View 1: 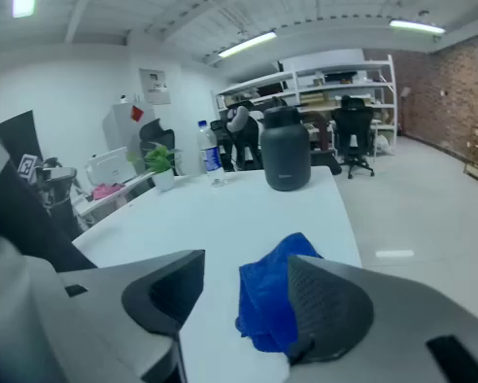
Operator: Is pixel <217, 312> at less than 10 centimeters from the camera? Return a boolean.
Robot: False
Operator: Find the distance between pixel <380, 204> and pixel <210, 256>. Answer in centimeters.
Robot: 188.0 centimeters
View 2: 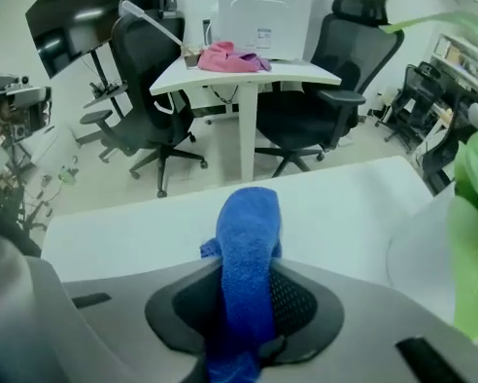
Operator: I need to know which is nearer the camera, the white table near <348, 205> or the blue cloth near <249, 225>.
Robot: The blue cloth
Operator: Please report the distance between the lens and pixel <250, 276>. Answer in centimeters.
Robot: 8.4 centimeters
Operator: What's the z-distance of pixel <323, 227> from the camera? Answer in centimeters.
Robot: 12.5 centimeters
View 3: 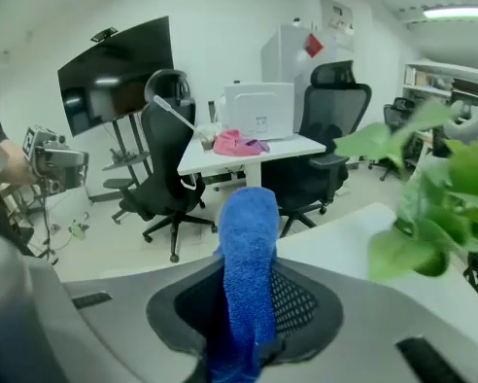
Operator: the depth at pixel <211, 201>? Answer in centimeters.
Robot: 161.9 centimeters
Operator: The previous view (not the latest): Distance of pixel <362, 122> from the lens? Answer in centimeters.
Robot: 155.8 centimeters
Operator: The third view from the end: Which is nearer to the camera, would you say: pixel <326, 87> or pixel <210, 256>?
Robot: Pixel <210, 256>
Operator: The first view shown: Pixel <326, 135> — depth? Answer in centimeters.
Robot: 32.5 centimeters
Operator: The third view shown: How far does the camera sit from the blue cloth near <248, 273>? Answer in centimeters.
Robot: 8.5 centimeters
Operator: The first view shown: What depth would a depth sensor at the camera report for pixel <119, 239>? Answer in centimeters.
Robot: 34.9 centimeters
